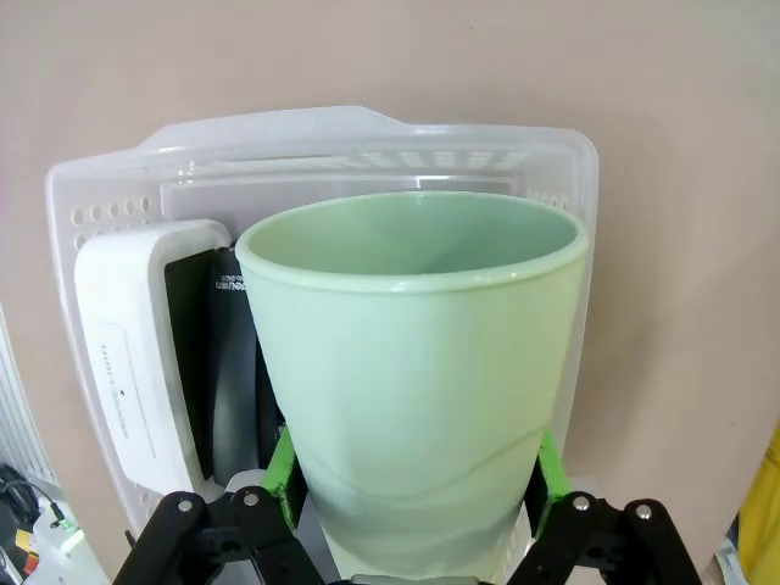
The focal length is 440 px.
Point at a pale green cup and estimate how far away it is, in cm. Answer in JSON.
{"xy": [412, 311], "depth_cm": 6.8}
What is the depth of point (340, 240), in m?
0.126
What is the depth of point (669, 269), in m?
0.176
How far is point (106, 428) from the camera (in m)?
0.181
